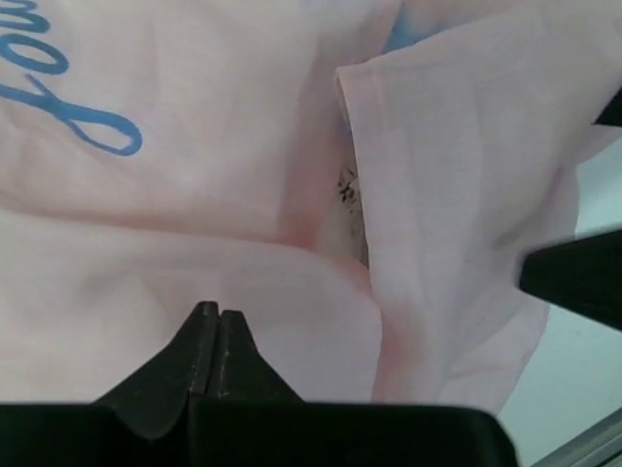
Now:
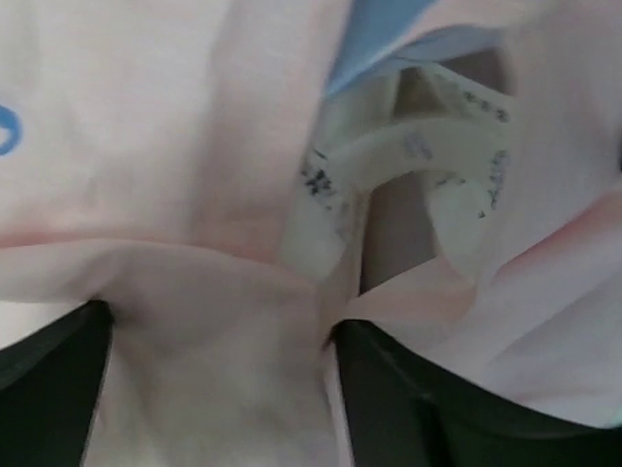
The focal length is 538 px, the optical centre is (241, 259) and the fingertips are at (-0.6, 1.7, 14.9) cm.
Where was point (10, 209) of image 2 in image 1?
[130, 197]
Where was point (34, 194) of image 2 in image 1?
[151, 189]
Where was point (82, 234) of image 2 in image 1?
[191, 224]
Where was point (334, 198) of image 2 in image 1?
[355, 205]
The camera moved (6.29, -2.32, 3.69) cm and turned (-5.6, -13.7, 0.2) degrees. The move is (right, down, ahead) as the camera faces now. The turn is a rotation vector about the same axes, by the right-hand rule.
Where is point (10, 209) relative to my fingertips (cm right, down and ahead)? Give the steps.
Same point in image 1: (130, 197)
Lens distortion: small
Without the rotation = (130, 197) rotated by (5.6, 13.7, -0.2) degrees = (259, 145)
Shift in x = 259 - 10 = 249 px
Pixels from centre = 259 - 241 = 18 px
Depth = (focal length * move right - pixels from centre * move ahead) / shift = (538 * 6.29 - 18 * 3.69) / 249 = (3384.02 - 66.42) / 249 = 3317.6 / 249 = 13.3 cm
Right of the camera = (x - centre x) * depth / focal length = (10 - 241) * 13.3 / 538 = -5.7 cm
Down from the camera = (y - centre y) * depth / focal length = (209 - 259) * 13.3 / 538 = -1.2 cm
Offset = (right, down, depth) - fingertips = (-5.7, -1.2, 13.3) - (-0.6, 1.7, 14.9) = (-5.1, -2.9, -1.6) cm
Between the fingers? no
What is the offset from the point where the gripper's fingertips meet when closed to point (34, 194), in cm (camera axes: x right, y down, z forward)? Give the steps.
Same point in image 1: (151, 189)
Lens distortion: small
Without the rotation = (151, 189) rotated by (5.6, 13.7, -0.2) degrees = (280, 136)
Shift in x = 280 - 34 = 246 px
Pixels from centre = 280 - 241 = 39 px
Depth = (focal length * move right - pixels from centre * move ahead) / shift = (538 * 6.29 - 39 * 3.69) / 246 = (3384.02 - 143.91) / 246 = 3240.11 / 246 = 13.2 cm
Right of the camera = (x - centre x) * depth / focal length = (34 - 241) * 13.2 / 538 = -5.1 cm
Down from the camera = (y - centre y) * depth / focal length = (194 - 259) * 13.2 / 538 = -1.6 cm
Offset = (right, down, depth) - fingertips = (-5.1, -1.6, 13.2) - (-0.6, 1.7, 14.9) = (-4.5, -3.3, -1.7) cm
Between the fingers? no
